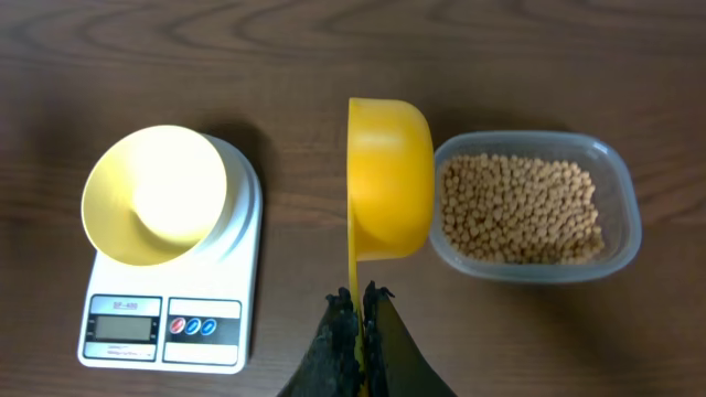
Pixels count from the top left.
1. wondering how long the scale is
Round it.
~8 inches
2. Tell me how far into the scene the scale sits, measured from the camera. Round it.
~12 inches
